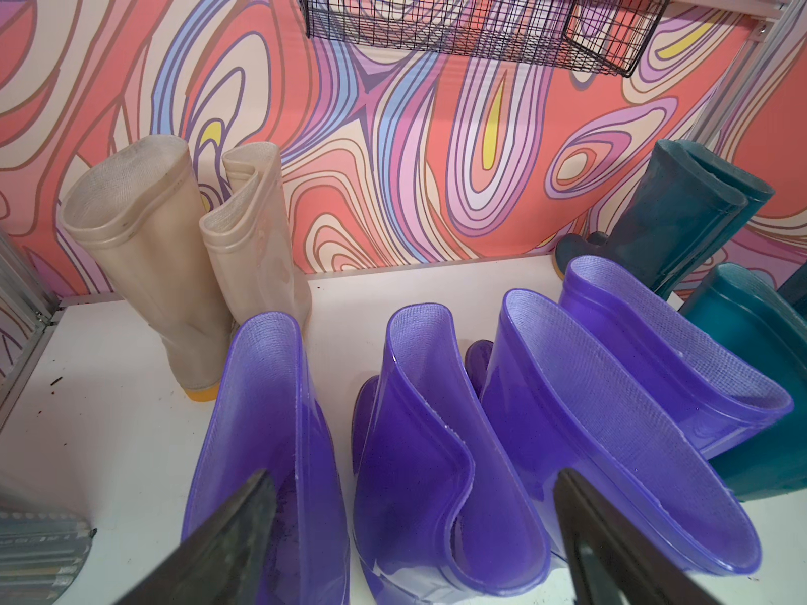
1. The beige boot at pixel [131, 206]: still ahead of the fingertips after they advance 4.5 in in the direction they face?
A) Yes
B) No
A)
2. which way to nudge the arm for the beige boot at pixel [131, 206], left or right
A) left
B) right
A)
